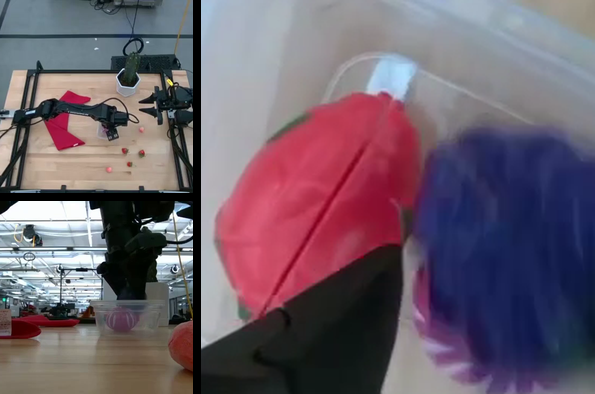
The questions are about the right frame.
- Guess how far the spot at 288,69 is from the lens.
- Close to 17.0 centimeters.
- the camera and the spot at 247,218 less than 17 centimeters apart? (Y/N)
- Y.
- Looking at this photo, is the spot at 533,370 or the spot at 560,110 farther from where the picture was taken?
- The spot at 560,110 is further.
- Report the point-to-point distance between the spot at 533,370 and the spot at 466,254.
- About 2.4 centimeters, straight-line.
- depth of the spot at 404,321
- It's roughly 17.6 centimeters from the lens.
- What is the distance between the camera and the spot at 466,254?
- Approximately 9.2 centimeters.
